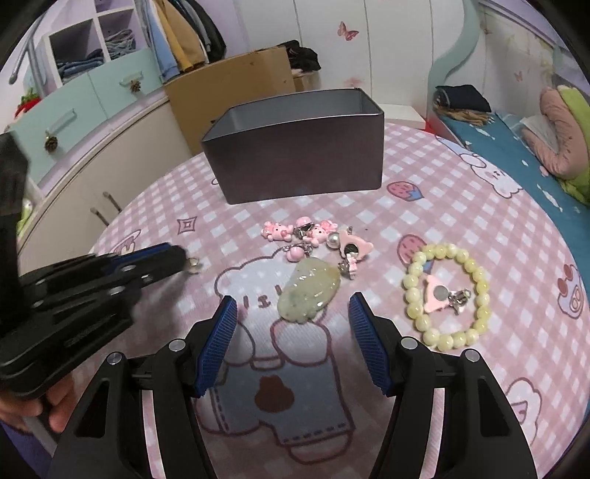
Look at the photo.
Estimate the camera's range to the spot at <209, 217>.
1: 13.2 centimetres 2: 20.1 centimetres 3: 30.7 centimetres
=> 2
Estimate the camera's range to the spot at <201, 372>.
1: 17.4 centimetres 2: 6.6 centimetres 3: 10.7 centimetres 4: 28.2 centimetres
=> 2
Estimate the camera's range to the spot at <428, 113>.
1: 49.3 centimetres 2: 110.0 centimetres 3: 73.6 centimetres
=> 2
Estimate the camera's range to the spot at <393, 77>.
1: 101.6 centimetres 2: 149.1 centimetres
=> 1
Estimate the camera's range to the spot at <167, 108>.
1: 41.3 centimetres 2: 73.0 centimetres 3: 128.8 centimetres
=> 2
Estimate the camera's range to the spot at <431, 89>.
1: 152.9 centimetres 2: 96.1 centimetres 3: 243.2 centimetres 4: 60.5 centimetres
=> 2
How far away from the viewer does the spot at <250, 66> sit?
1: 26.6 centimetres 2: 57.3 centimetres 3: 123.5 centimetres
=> 2
